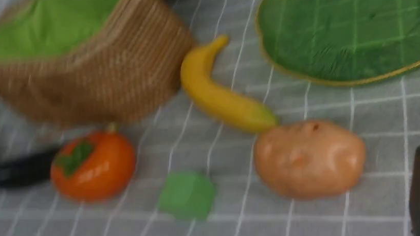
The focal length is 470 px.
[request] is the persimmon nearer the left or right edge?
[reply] left
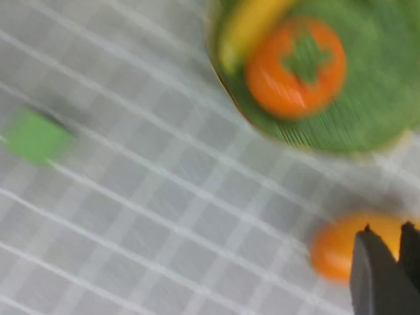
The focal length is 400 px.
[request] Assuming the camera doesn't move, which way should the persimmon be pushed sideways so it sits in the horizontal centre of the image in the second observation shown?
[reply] left
